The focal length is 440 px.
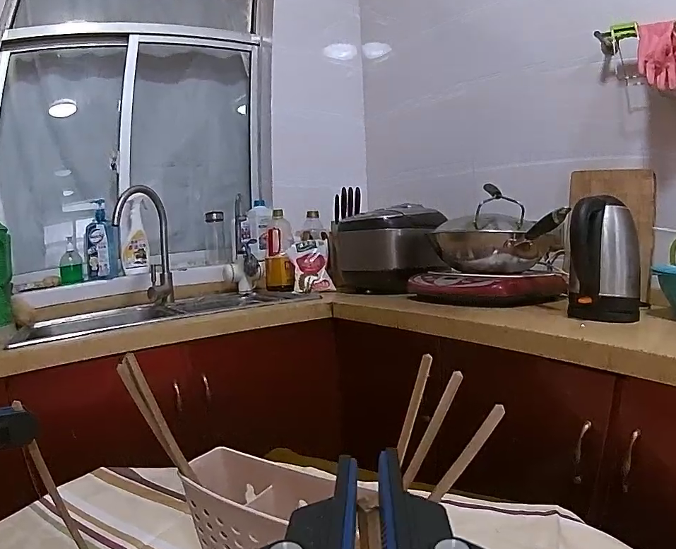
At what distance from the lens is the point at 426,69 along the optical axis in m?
1.54

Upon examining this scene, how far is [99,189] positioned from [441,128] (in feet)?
4.14

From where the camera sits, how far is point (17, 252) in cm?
126.8

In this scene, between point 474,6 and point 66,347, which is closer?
point 66,347

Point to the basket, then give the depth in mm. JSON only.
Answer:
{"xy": [224, 519], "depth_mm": 283}

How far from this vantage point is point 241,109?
1.76 metres

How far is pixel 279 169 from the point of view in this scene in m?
1.65

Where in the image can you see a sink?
(139, 314)

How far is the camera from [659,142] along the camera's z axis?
2.820 feet

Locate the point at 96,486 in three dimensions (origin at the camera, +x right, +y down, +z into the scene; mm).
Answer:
(-383, 304, 535)

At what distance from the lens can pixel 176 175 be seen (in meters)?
1.60

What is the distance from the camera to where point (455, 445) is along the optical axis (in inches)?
30.06

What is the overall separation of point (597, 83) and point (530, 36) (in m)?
0.30

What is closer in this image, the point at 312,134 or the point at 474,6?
the point at 474,6

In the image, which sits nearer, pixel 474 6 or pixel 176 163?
pixel 474 6

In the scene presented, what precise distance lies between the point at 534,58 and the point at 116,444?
1.54 m

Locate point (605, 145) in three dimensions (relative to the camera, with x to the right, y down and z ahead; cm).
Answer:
(71.7, -39.4, 99.7)

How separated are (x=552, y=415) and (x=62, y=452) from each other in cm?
93.3

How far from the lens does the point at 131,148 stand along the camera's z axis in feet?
4.89
